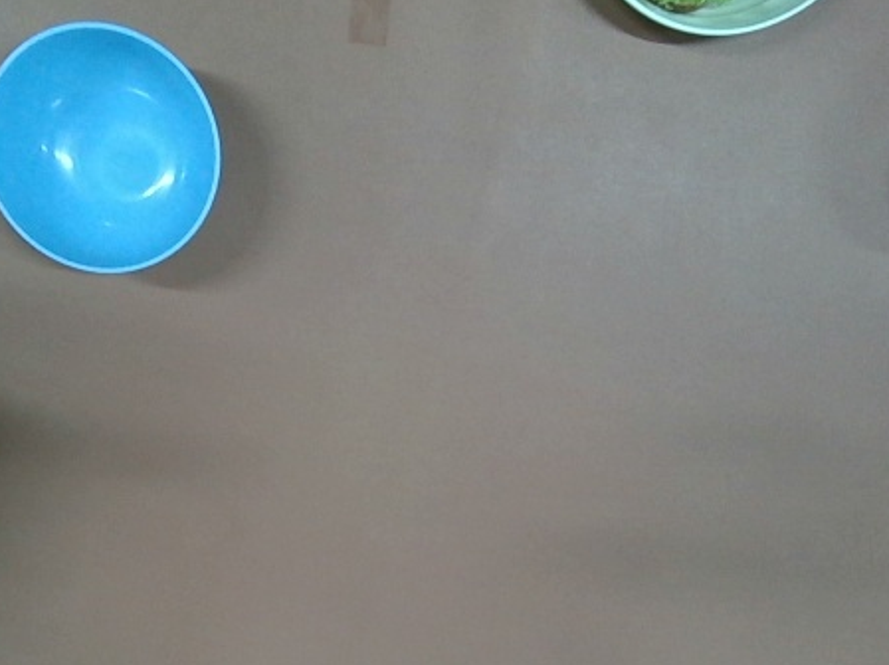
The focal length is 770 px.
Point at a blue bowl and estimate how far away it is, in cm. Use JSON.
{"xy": [98, 135], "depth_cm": 46.7}
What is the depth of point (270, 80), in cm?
47.5
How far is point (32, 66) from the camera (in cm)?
42.5
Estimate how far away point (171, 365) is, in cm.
52.2
